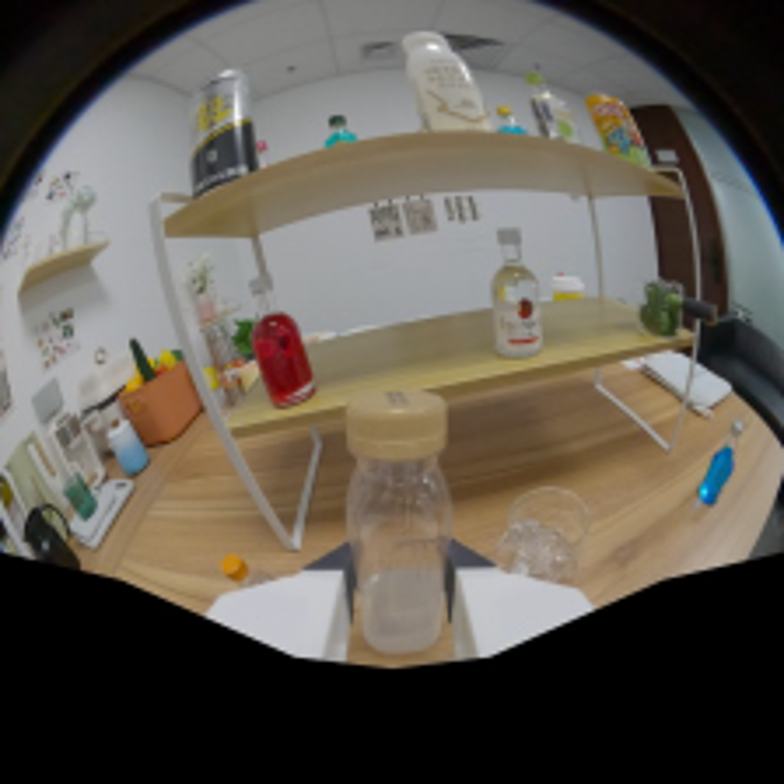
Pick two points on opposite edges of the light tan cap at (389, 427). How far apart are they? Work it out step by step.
True size ≈ 3.0 cm
Opposite edges: (348, 427), (446, 427)
Apparent size = 446 - 348 = 98 px
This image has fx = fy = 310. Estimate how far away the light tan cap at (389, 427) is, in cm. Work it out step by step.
Distance from the camera = focal length · true size / apparent size = 310 · 3.0 / 98 = 9.5 cm
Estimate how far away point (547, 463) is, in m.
0.326
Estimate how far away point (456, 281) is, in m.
1.922
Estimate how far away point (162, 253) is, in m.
0.145
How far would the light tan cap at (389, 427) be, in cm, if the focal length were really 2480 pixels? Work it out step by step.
Distance from the camera = focal length · true size / apparent size = 2480 · 3.0 / 98 = 75.9 cm
